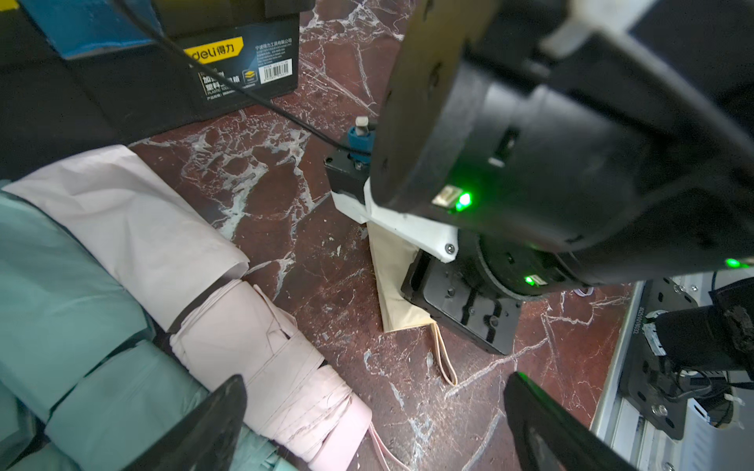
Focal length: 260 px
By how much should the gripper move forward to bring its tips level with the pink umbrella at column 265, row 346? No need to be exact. approximately 8 centimeters
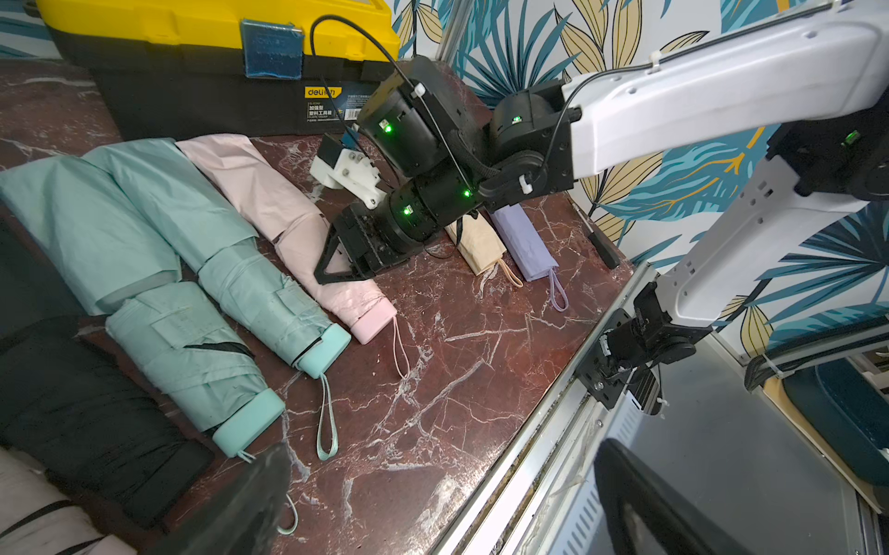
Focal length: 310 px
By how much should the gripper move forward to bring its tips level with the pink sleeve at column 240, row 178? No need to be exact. approximately 33 centimeters
